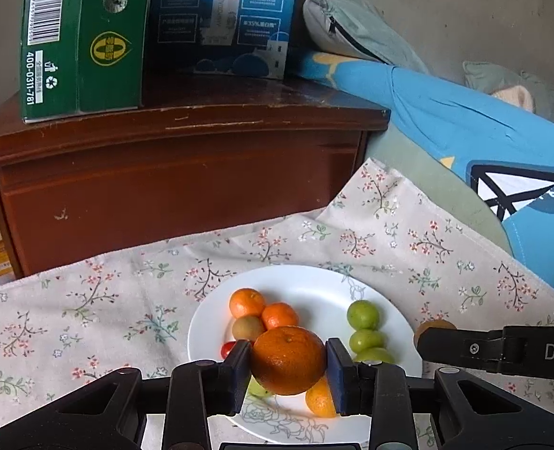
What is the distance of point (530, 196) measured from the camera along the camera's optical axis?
11.30 inches

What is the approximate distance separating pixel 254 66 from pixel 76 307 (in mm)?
447

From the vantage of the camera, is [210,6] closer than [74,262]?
No

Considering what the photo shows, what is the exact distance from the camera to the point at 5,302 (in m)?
0.286

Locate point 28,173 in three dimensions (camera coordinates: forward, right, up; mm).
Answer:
(275, -236, 55)

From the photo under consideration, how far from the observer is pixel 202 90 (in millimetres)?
401

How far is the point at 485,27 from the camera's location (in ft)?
3.116

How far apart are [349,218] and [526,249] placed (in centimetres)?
24.3

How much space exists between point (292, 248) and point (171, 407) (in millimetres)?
362

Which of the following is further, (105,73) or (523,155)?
(523,155)

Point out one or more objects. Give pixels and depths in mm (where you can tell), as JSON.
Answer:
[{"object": "blue carton", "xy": [224, 5], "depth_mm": 490}, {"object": "white plate", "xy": [324, 278], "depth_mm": 372}, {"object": "orange tangerine", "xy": [288, 359], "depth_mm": 132}, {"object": "kiwi", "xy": [432, 326]}, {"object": "green carton", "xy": [81, 24], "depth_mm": 232}, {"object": "blue cushion", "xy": [505, 162], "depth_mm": 309}]

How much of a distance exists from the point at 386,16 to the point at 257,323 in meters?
0.888

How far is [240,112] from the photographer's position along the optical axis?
34.3 centimetres

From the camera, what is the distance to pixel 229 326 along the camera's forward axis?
306 millimetres

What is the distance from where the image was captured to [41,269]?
32.6 centimetres

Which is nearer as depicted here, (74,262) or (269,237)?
(74,262)

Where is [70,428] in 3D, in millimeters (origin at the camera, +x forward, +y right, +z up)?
(58, -46, -42)

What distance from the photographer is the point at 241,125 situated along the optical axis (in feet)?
1.152
